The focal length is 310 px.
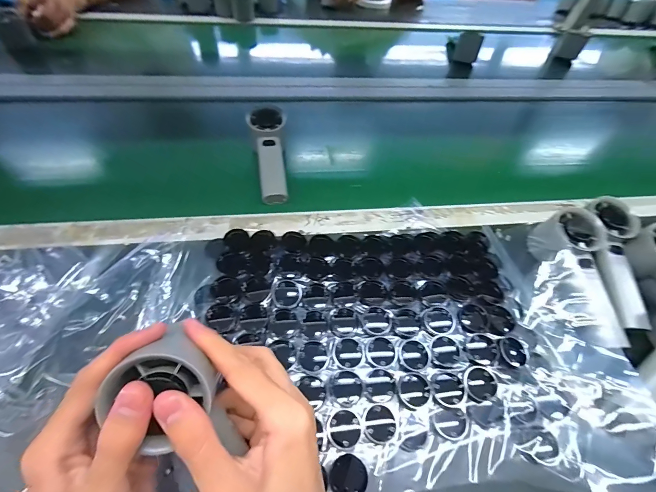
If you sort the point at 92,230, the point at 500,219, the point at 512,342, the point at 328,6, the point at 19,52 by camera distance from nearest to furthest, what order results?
the point at 512,342
the point at 92,230
the point at 500,219
the point at 19,52
the point at 328,6

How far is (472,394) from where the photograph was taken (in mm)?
293

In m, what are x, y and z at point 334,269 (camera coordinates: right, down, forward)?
(0.007, 0.027, 0.354)

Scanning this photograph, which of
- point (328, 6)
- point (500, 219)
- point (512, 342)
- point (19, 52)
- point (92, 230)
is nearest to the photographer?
point (512, 342)

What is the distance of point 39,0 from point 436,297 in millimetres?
985

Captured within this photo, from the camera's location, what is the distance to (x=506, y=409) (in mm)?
287

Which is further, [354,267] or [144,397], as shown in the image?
[354,267]

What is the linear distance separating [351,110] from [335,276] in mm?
798

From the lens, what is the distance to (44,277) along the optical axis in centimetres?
32.8

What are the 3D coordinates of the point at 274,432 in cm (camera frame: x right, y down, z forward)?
(-2.8, 9.8, 16.3)

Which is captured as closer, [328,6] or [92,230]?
[92,230]

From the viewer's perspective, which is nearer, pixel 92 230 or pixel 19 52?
pixel 92 230

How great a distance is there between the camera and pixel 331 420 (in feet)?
0.886

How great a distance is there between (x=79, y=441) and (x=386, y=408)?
227 mm

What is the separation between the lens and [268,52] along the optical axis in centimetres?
120.7

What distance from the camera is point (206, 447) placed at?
15.8 cm

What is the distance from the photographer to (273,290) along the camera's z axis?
335mm

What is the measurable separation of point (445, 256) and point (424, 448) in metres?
0.199

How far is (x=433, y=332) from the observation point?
0.320 m

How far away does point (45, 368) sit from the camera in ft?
0.788

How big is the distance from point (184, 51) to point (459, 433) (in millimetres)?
1418

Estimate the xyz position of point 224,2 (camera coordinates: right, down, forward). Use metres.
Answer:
(-0.269, -0.632, 0.800)

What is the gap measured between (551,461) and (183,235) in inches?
16.49
